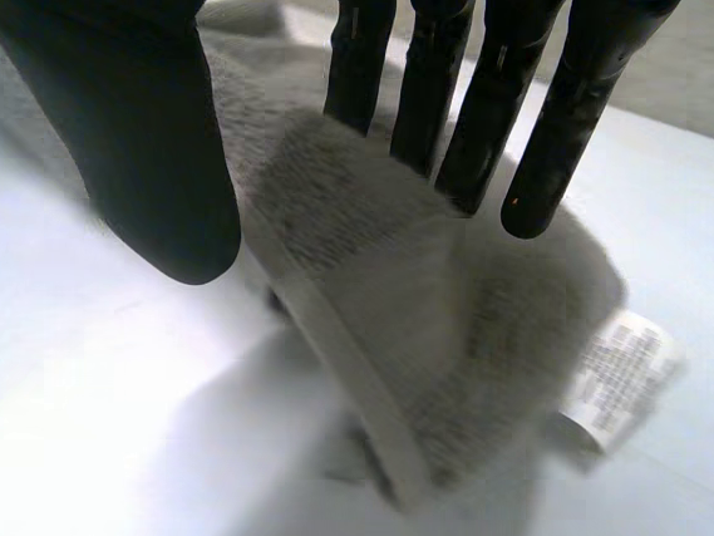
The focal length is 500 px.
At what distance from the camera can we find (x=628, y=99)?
1.928 feet

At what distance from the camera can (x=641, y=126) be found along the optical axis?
55.5cm

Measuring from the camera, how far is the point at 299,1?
764 millimetres

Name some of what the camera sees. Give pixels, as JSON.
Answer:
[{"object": "white label", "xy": [616, 369]}]

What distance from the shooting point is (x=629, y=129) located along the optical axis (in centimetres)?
54.4

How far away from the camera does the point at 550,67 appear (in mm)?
614

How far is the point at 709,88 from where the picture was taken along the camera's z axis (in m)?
0.542

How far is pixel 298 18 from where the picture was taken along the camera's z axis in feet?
2.397

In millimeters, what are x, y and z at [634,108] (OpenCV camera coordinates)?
(337, -194, 588)

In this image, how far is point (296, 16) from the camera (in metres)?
0.734
